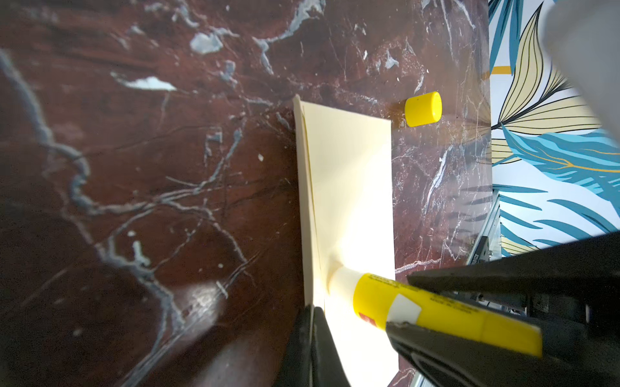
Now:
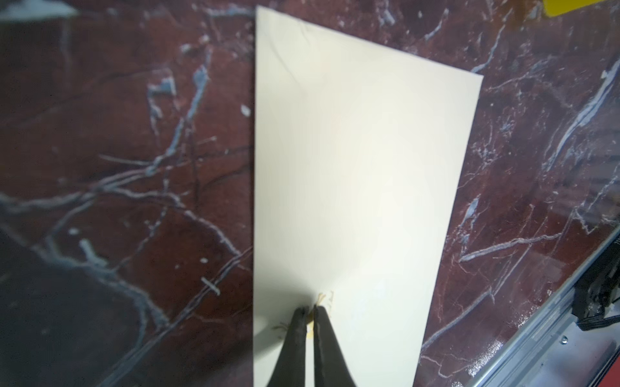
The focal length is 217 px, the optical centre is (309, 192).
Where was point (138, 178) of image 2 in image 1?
[187, 195]
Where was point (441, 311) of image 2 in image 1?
hidden
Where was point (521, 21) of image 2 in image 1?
[397, 126]
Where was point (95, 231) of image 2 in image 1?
[147, 234]
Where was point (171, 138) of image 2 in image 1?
[214, 169]
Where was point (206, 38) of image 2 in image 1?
[244, 113]
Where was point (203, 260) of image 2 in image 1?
[220, 266]
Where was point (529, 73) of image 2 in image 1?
[405, 154]
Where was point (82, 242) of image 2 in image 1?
[135, 243]
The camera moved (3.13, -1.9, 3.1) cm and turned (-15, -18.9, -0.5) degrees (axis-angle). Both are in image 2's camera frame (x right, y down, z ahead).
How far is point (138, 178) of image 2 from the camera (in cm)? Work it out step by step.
Same point in image 1: (187, 195)
Lens distortion: small
Without the rotation = (187, 195) rotated by (15, 18.9, 0.5) degrees = (267, 139)
Shift in x = 267 - 138 = 129 px
Pixels from centre = 267 - 309 = -42 px
Depth = (focal length * move right - pixels from centre * move ahead) / shift = (217 * 3.13 - (-42) * 3.1) / 129 = (679.21 - (-130.2)) / 129 = 809.41 / 129 = 6.3 cm
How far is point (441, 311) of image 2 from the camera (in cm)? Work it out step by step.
Same point in image 1: hidden, so can't triangulate
Estimated depth ≈ 14.6 cm
